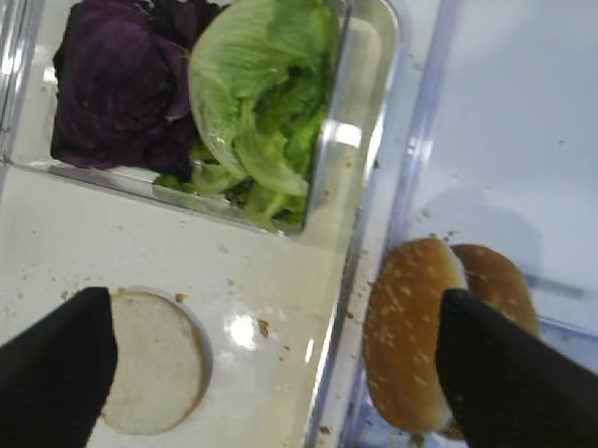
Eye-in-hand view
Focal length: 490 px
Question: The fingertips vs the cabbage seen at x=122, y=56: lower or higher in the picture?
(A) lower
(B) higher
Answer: A

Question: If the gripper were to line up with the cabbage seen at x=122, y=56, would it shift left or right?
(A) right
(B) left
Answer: B

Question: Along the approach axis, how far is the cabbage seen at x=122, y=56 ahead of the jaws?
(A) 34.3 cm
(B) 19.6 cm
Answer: B

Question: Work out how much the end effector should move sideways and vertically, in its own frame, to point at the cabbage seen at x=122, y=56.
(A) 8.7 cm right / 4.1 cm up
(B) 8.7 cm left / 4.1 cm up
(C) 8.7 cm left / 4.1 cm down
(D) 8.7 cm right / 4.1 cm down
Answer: B

